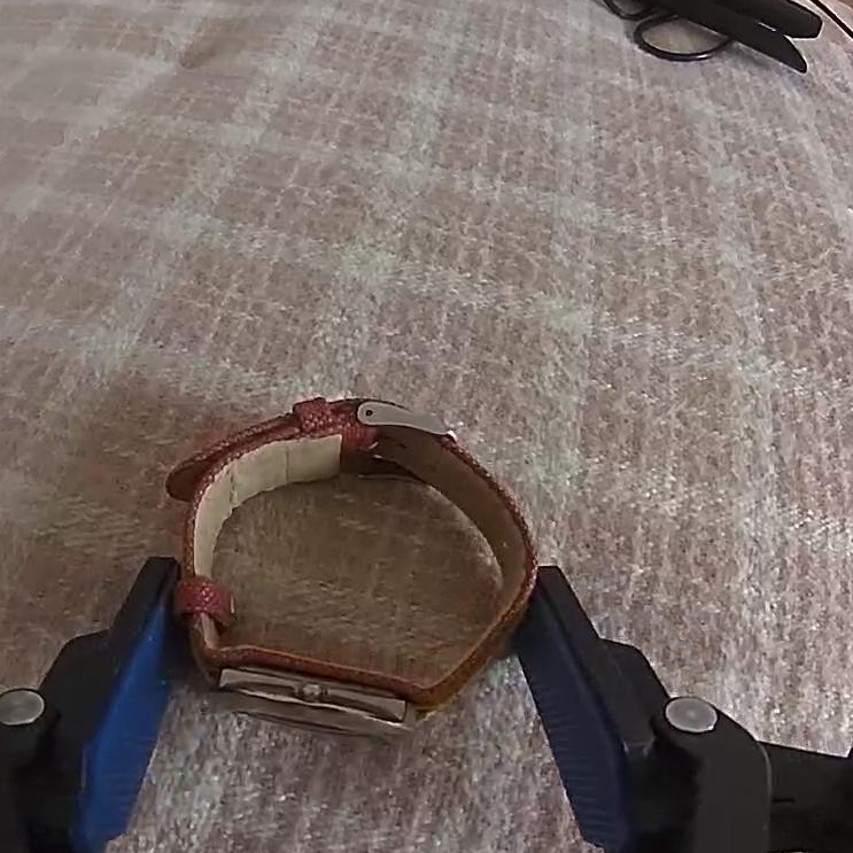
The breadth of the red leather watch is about 5.7 cm.
